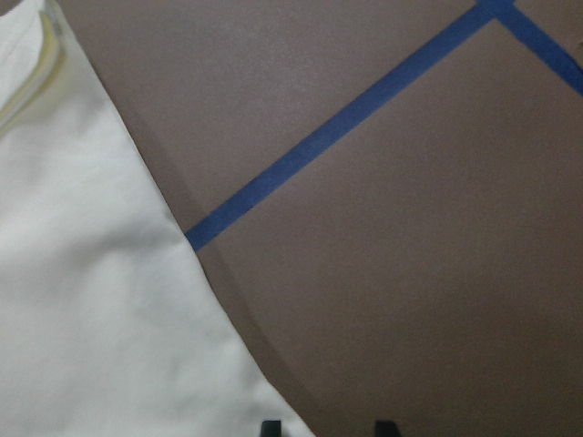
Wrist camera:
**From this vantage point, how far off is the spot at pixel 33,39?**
211 mm

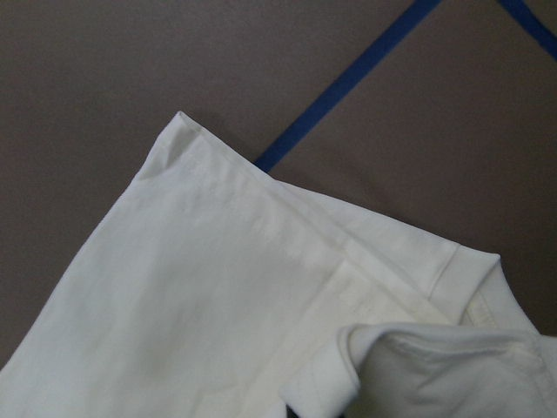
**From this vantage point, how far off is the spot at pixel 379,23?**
221 mm

